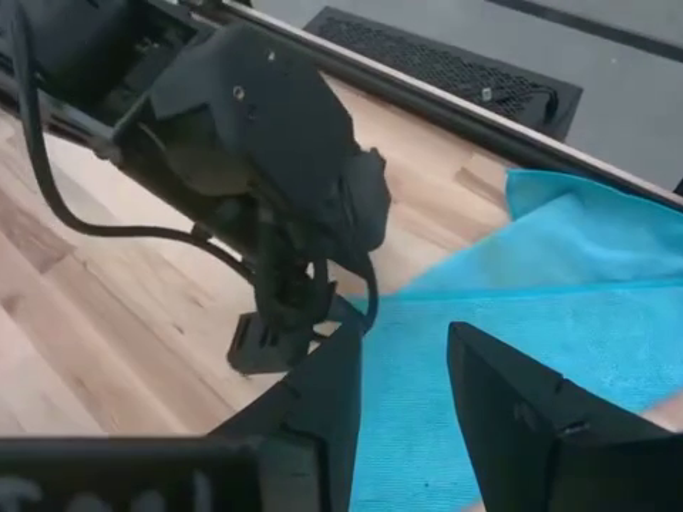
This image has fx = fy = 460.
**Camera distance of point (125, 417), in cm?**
roughly 37.1cm

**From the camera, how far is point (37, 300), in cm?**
roughly 44.2cm

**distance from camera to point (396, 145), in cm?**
roughly 46.1cm

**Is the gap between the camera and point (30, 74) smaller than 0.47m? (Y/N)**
Y

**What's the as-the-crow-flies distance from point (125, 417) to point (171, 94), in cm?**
roughly 28.5cm

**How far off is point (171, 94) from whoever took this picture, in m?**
roughly 0.188m

